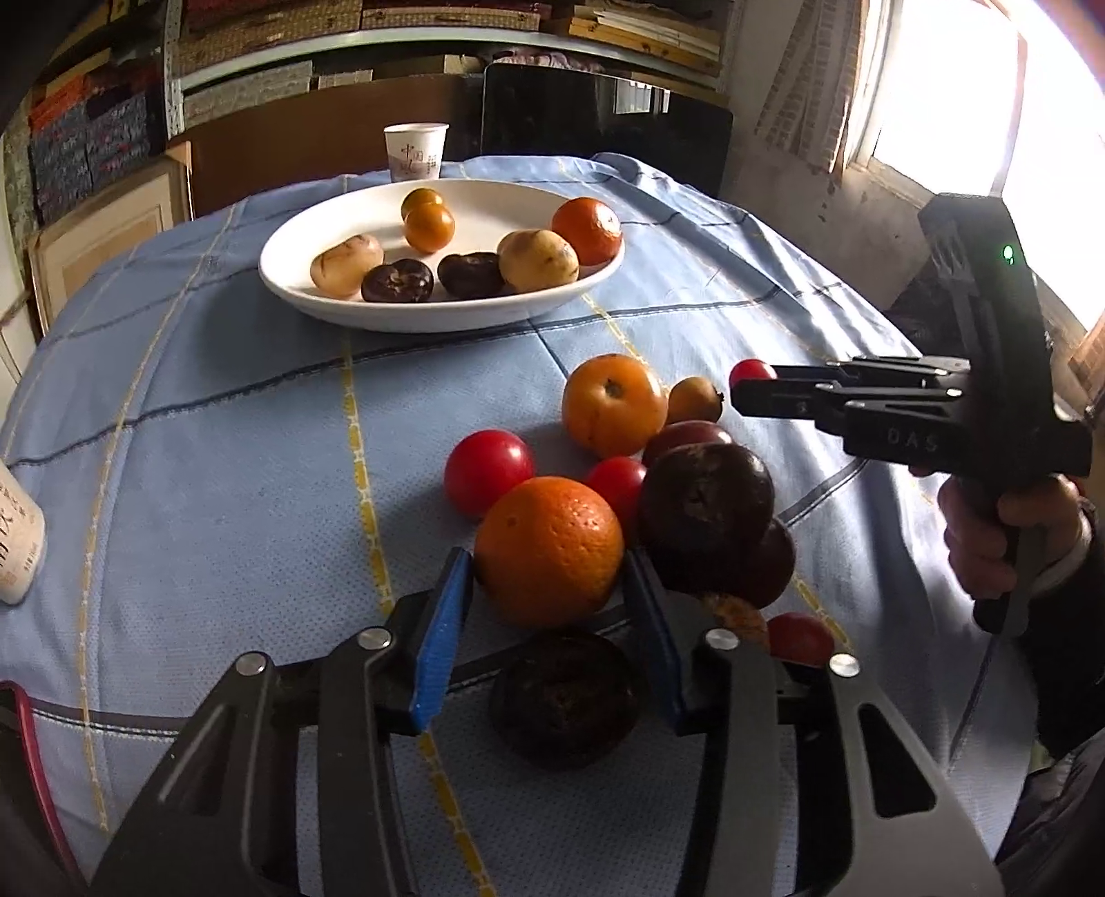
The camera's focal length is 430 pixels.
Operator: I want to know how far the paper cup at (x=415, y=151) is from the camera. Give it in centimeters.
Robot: The paper cup at (x=415, y=151) sits about 35.2 centimeters away.
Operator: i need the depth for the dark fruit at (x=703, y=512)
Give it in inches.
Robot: Approximately 4.6 inches.
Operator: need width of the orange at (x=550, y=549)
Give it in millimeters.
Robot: Approximately 43 millimeters.
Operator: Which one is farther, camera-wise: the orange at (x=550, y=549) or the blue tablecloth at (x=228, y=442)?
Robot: Looks like the blue tablecloth.
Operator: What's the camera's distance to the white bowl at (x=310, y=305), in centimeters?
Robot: Roughly 18.0 centimeters from the viewpoint.
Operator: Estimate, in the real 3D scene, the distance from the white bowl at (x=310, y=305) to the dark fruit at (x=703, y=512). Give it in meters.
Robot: Roughly 0.198 meters.
